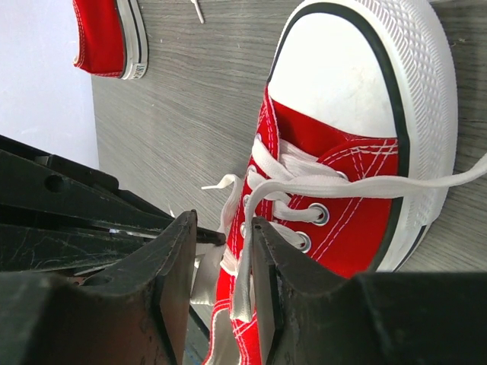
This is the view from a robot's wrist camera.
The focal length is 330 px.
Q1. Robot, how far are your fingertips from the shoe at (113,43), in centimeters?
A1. 26.7

